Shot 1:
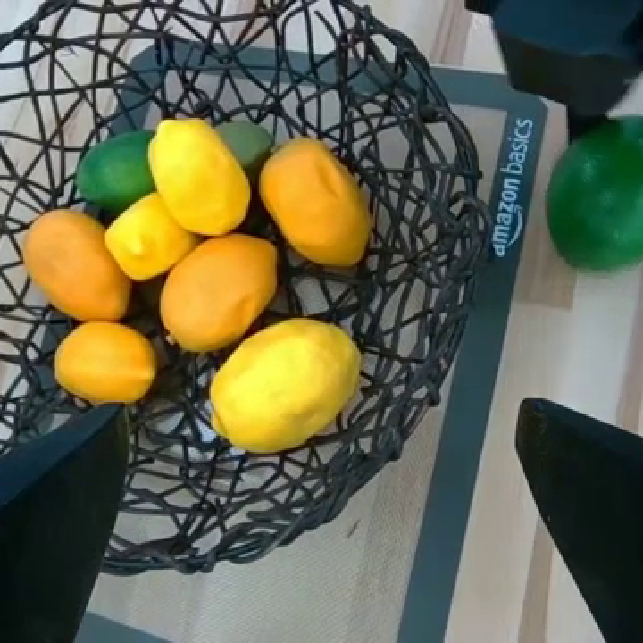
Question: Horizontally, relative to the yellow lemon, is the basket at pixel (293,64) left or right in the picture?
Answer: right

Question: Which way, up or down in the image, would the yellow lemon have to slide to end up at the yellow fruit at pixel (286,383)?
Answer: down

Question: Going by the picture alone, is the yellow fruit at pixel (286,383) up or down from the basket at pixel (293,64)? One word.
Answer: down

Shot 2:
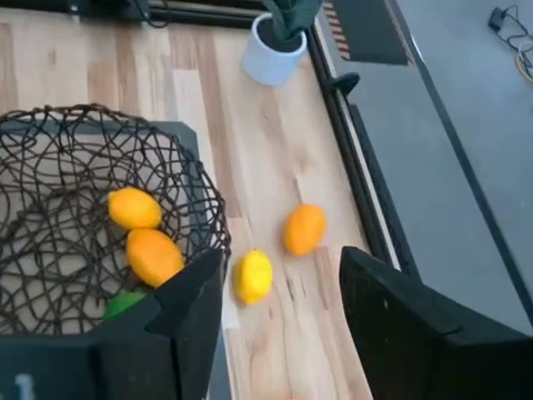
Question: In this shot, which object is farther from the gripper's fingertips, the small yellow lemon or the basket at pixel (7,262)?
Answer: basket

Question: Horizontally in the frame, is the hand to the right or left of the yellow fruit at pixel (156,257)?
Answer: right

